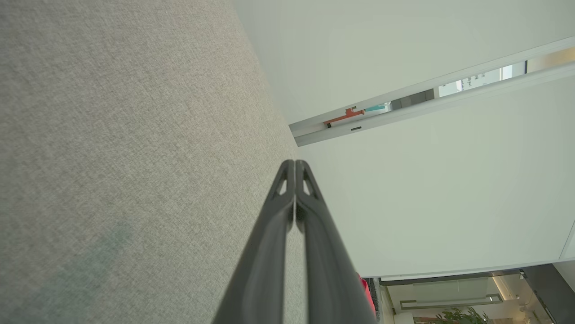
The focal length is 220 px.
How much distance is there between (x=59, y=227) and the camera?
110mm

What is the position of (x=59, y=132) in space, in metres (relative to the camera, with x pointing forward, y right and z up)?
(0.116, -0.128, 0.012)

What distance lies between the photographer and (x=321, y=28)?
2.013ft

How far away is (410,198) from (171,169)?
0.937m

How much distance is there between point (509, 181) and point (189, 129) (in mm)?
1063

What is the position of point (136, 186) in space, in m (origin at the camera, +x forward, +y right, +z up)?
(0.148, -0.104, -0.022)

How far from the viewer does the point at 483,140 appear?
2.282 ft

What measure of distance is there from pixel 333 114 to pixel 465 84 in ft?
1.302

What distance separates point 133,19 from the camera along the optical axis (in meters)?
0.171

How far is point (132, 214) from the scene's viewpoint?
0.142 metres

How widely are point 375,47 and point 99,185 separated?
2.254 ft

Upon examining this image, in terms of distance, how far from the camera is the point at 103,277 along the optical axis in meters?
0.122

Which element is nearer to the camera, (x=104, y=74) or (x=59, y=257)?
(x=59, y=257)

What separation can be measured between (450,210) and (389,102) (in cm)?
55.2

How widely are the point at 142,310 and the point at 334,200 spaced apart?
0.869 metres

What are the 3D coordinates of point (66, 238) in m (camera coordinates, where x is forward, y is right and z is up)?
(0.111, -0.120, -0.046)

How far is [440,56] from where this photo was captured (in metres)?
0.594

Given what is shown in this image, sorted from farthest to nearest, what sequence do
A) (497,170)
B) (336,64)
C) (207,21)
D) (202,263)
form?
(497,170), (336,64), (207,21), (202,263)

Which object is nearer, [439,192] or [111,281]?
[111,281]

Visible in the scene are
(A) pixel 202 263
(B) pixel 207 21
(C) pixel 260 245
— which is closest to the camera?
(C) pixel 260 245

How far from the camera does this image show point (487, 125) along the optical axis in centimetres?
66.8

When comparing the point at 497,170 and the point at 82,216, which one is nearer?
the point at 82,216

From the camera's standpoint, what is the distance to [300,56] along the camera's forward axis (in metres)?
0.664
